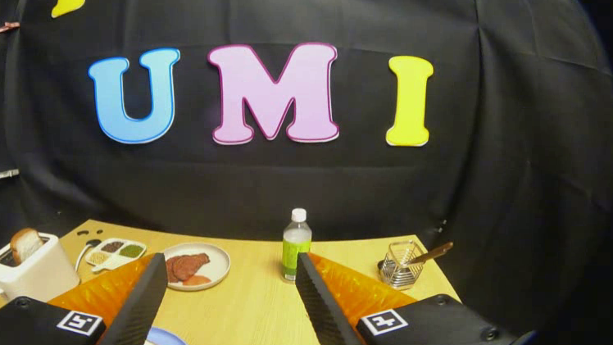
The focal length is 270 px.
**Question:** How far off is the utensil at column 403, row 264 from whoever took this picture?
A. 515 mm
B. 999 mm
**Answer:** A

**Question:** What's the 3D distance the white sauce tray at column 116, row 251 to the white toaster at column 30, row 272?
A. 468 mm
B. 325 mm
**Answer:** B

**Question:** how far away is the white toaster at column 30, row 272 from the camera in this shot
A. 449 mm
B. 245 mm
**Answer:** B

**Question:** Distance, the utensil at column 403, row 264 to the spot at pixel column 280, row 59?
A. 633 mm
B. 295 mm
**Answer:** A

